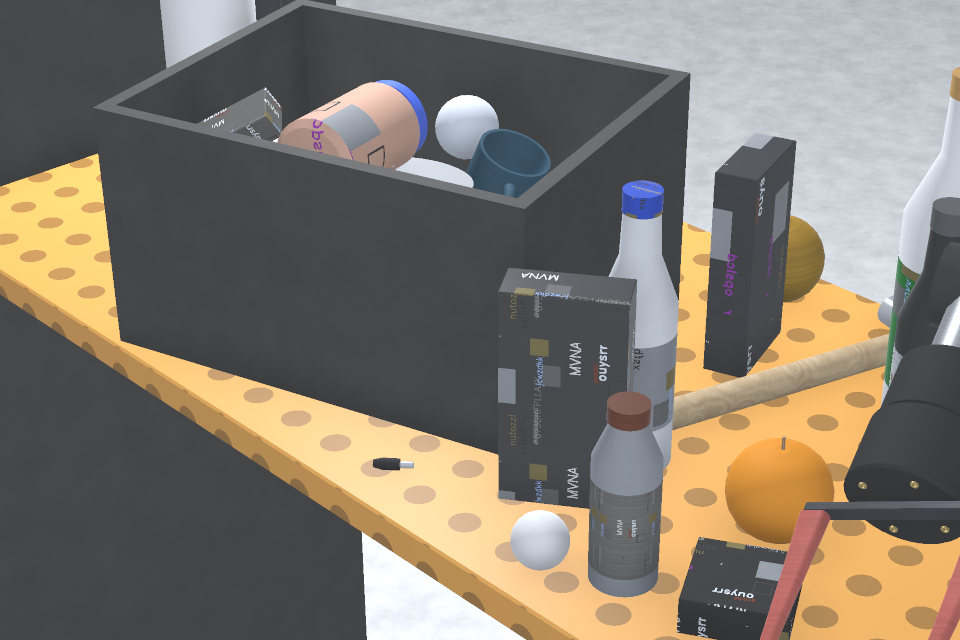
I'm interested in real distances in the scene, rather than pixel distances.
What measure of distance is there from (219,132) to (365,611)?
122.8 centimetres

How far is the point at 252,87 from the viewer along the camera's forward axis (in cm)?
166.8

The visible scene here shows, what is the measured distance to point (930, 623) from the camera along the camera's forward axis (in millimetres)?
1256

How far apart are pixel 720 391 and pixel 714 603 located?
0.28 m

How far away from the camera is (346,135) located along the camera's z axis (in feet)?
4.79

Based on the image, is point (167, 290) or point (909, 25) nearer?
point (167, 290)

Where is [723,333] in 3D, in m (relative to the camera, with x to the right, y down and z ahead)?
(0.203, 0.011, 1.529)

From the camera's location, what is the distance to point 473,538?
52.99 inches

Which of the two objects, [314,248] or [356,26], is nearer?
[314,248]

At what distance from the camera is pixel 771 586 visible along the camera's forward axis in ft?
4.09

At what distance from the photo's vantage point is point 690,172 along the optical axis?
398.8cm

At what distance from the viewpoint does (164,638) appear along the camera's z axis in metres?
2.29

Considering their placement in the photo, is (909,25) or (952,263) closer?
(952,263)

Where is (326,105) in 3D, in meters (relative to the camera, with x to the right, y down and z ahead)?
(-0.125, -0.175, 1.495)

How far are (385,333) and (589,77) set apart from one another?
1.028 ft

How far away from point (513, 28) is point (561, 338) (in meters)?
3.55

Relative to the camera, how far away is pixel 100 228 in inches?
70.79
